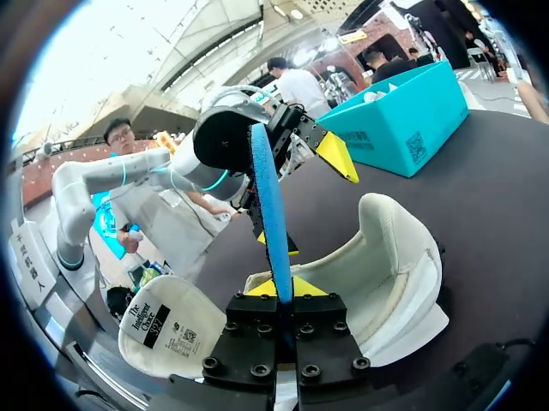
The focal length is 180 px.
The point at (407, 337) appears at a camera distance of 4 inches.
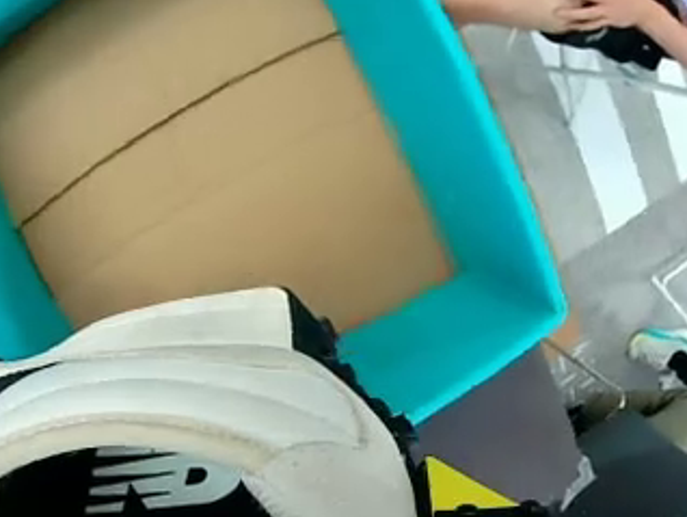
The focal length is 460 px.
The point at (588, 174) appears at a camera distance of 49 inches.
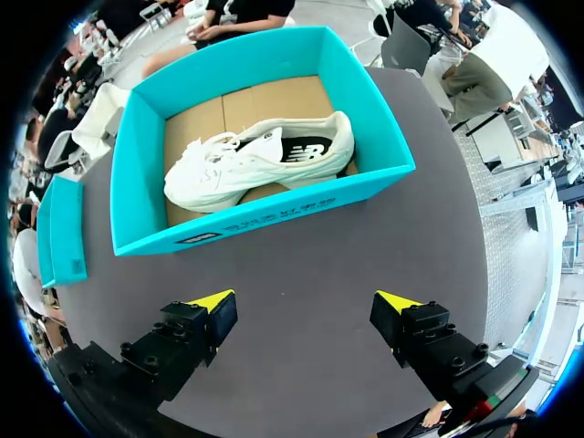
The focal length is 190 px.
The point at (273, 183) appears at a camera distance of 12 inches.
